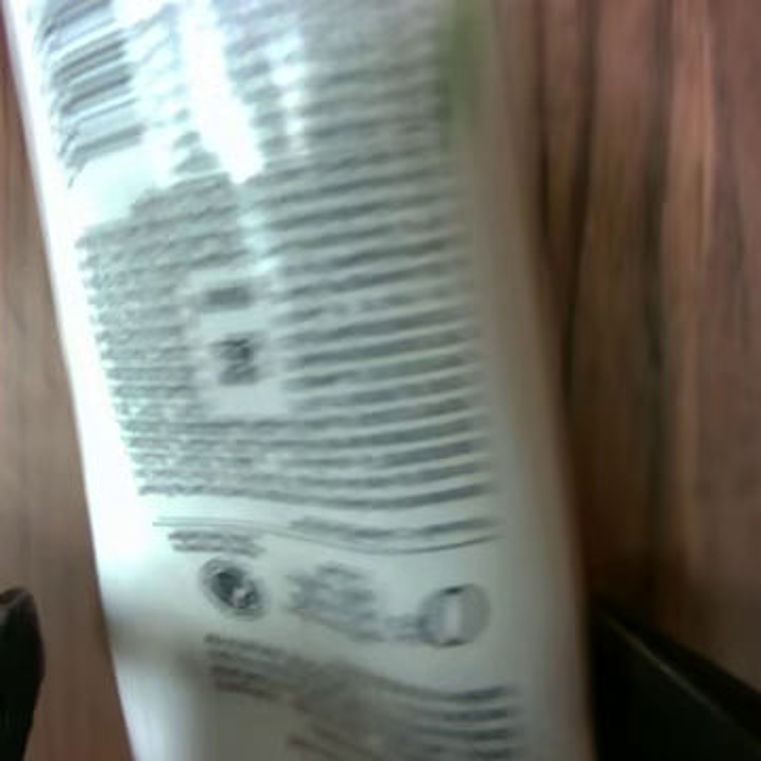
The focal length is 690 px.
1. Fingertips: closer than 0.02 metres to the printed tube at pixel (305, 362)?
No
